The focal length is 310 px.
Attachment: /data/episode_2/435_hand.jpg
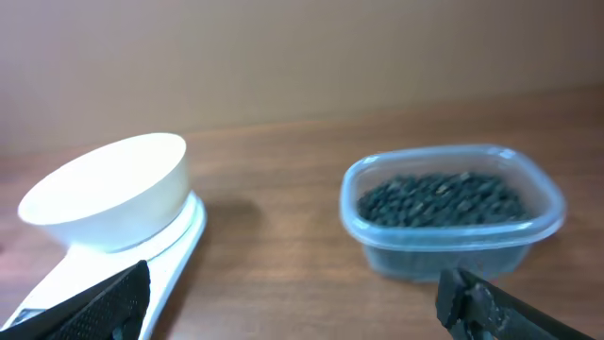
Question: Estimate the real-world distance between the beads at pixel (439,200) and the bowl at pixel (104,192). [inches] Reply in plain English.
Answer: The distance is about 15.5 inches.

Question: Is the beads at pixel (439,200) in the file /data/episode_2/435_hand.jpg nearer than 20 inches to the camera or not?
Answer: yes

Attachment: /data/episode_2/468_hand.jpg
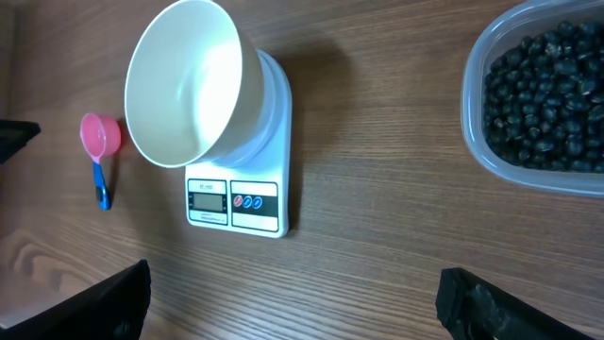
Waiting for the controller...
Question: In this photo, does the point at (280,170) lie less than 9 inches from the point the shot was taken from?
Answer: no

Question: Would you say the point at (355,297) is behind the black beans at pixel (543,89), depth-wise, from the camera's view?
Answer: yes

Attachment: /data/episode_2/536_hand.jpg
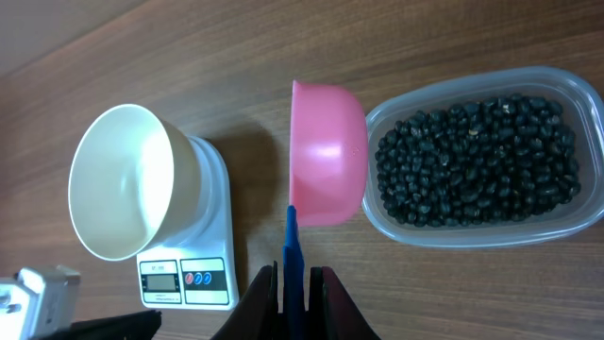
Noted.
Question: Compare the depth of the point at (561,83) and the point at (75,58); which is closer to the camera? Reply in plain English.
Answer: I'd say the point at (561,83).

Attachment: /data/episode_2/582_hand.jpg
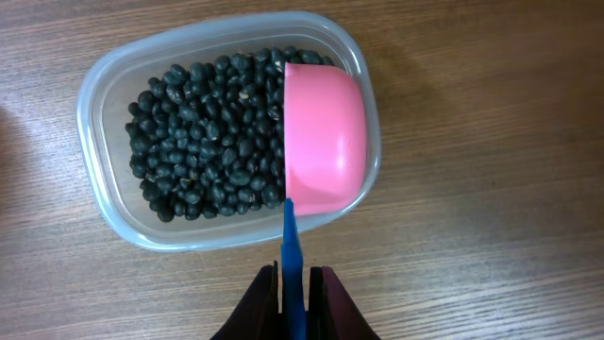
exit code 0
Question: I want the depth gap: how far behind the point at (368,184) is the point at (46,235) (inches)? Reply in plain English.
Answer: 2.8 inches.

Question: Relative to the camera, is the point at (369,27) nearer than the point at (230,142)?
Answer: no

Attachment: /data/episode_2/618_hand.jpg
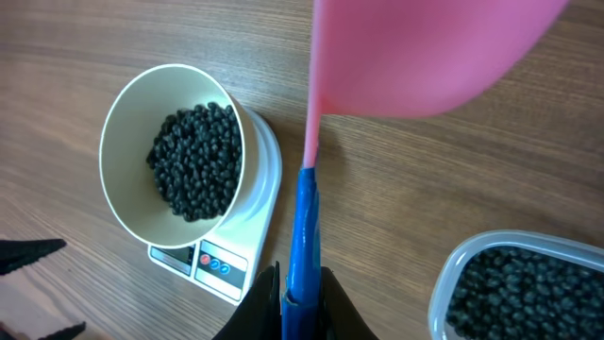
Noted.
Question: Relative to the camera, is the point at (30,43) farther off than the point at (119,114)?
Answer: yes

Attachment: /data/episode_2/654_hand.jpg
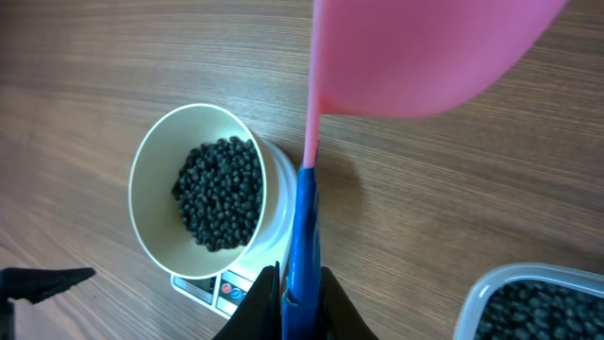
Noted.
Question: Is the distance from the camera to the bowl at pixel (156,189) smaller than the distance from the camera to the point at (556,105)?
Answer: no

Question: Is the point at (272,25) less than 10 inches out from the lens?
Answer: no

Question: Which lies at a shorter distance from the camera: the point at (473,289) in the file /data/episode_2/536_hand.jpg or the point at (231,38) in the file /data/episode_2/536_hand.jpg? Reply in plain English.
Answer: That would be the point at (473,289) in the file /data/episode_2/536_hand.jpg.

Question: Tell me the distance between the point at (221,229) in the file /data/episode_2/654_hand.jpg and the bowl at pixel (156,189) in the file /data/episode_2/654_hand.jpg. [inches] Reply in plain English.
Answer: That's roughly 3.6 inches.

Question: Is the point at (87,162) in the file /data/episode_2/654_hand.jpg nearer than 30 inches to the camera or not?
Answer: yes

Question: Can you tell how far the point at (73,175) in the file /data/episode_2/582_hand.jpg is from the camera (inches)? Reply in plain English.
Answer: Close to 9.4 inches.

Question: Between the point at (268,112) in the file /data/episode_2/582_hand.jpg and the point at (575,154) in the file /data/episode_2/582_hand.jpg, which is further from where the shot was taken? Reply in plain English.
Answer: The point at (575,154) in the file /data/episode_2/582_hand.jpg.

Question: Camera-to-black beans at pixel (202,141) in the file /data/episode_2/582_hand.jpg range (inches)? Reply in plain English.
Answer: That's 7.5 inches.

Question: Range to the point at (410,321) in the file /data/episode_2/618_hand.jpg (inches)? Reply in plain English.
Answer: Roughly 11.8 inches.

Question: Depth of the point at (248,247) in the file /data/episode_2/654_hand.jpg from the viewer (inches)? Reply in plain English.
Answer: About 10.4 inches from the camera.

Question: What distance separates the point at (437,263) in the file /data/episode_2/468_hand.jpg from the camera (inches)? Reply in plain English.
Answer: The depth is 10.7 inches.

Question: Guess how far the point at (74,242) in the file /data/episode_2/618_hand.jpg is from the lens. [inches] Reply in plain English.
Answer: Close to 18.6 inches.

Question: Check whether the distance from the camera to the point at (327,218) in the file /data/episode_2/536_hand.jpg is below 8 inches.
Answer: yes

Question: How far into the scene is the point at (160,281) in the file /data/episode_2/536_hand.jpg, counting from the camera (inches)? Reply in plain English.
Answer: The depth is 15.5 inches.

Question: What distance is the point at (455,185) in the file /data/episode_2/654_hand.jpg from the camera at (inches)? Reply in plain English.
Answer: Roughly 11.6 inches from the viewpoint.

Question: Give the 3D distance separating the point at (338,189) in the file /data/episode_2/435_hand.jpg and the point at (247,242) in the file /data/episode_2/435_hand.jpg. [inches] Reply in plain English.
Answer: About 5.3 inches.

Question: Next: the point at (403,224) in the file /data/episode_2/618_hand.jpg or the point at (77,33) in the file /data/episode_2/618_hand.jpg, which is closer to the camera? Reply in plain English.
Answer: It's the point at (403,224) in the file /data/episode_2/618_hand.jpg.

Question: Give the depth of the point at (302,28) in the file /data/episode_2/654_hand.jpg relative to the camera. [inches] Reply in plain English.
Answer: Depth: 14.8 inches.

